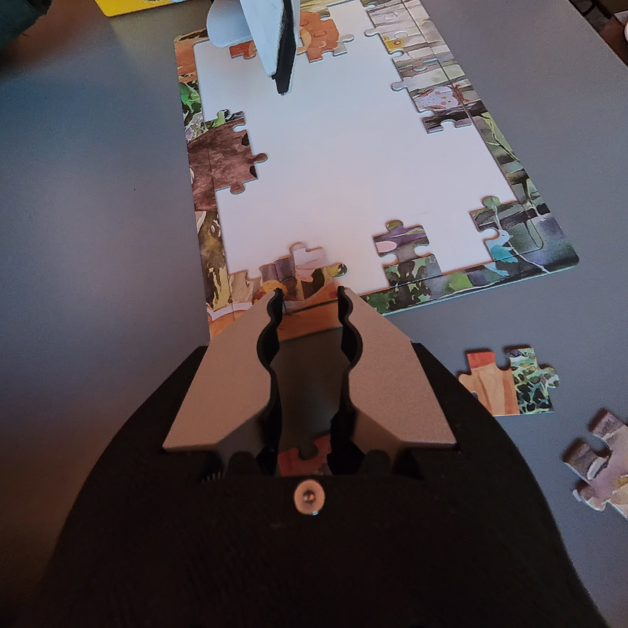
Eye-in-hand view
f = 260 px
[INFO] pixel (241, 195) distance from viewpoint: 7.2 inches
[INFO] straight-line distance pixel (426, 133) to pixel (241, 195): 5.3 inches
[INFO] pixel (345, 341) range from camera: 4.4 inches
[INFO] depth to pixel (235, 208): 7.1 inches
